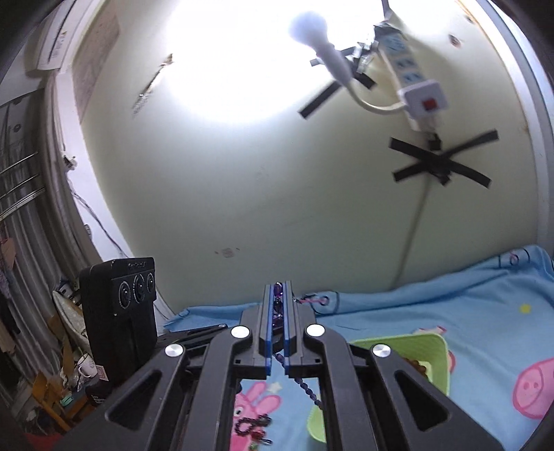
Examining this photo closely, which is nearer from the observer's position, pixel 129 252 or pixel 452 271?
pixel 452 271

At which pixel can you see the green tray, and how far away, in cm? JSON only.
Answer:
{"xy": [432, 350], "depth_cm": 20.9}

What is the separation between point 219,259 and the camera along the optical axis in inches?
21.80

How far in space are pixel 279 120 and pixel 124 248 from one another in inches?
33.40

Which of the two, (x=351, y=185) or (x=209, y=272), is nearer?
(x=351, y=185)

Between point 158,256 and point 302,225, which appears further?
point 158,256

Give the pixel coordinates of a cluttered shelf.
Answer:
(69, 364)

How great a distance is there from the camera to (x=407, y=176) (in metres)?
0.288

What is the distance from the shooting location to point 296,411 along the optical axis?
25.9cm

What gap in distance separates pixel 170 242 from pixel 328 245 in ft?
1.611

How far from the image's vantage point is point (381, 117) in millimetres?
265

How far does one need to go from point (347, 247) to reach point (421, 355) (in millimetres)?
242

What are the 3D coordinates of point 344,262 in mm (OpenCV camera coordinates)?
(133, 53, 410)

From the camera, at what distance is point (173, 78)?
1.179ft

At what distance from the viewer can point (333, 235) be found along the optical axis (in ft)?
1.293

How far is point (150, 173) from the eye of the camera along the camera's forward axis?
52.3 centimetres

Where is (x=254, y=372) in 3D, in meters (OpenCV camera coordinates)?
(-0.008, 0.048, 0.064)

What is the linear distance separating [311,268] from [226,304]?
0.339 m

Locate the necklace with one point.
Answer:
(308, 391)

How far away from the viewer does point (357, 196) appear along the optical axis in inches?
13.48
